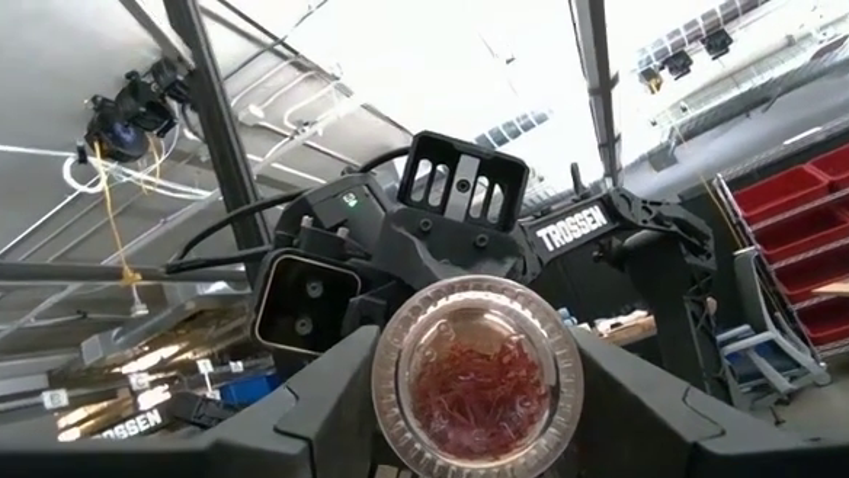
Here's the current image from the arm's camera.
- In 3D, how far are the fingertips from the small round jar? Measure in centimeters. No need to be exact.
- 2 cm
